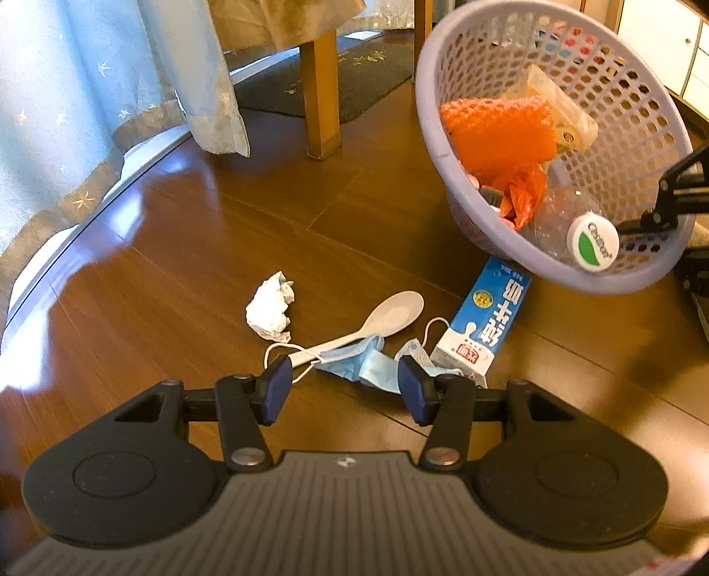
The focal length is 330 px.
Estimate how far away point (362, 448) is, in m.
0.25
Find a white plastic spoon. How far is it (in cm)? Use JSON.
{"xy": [377, 321], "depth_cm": 30.7}
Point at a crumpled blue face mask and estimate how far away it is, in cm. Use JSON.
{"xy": [361, 361], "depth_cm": 23.7}
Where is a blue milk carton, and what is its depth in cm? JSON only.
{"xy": [485, 330], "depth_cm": 26.0}
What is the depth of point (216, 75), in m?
0.30
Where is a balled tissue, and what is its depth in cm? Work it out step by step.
Location: (269, 306)
Edge pixels: (266, 339), (273, 274)
Span in the image = √((273 − 266)² + (339 − 274)²) = 65 px
True span ≈ 6.0 cm
Depth = focal length × true span / span in the image = 330 × 6.0 / 65 = 30.5 cm
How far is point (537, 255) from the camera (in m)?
0.16
